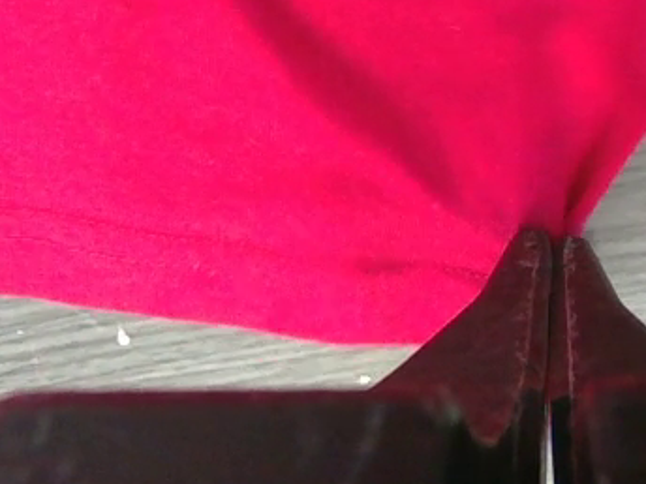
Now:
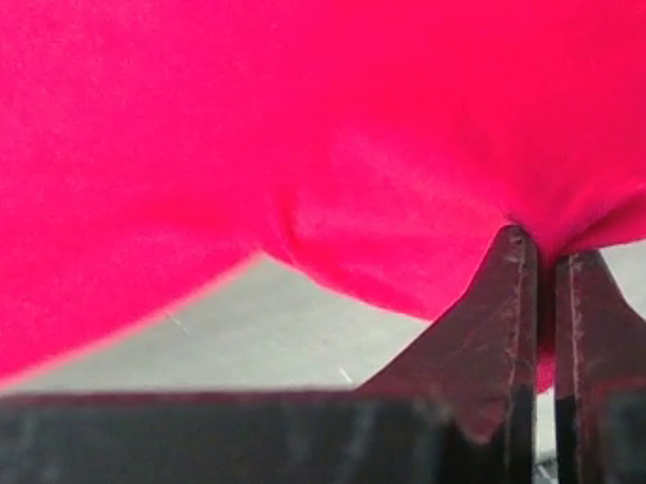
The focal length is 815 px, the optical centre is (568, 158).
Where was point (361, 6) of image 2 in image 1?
[119, 47]
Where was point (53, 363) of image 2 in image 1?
out of view
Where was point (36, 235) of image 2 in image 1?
out of view
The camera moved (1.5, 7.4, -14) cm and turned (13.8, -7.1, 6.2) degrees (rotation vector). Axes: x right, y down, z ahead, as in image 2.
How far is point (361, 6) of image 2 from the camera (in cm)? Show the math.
Match in image 1: (119, 47)
Lens distortion: small
Corrected for the turn = (119, 47) rotated by (-13.8, 7.1, -6.2) degrees = (243, 286)
Disparity in y = 286 - 6 = 280 px
Pixels from centre = 286 - 158 = 128 px
Depth = (focal length * move down - pixels from centre * move ahead) / disparity = (815 * 7.4 - 128 * (-14)) / 280 = (6031 - (-1792)) / 280 = 7823 / 280 = 27.9 cm
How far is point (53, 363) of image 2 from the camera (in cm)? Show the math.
Match in image 1: out of view, so can't triangulate
Depth by eye ~ 32.8 cm
